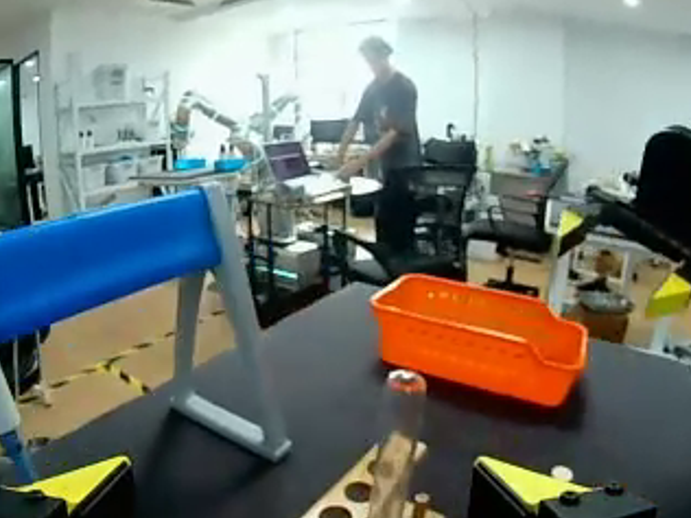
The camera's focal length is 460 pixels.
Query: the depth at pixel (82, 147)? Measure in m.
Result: About 3.90 m
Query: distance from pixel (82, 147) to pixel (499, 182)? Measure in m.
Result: About 3.91 m
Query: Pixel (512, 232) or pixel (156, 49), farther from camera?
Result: Pixel (156, 49)
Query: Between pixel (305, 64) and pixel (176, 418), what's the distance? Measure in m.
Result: About 6.02 m
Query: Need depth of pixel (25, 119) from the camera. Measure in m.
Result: About 4.55 m
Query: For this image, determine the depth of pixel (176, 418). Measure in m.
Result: About 0.49 m
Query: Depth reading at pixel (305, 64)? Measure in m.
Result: About 5.81 m
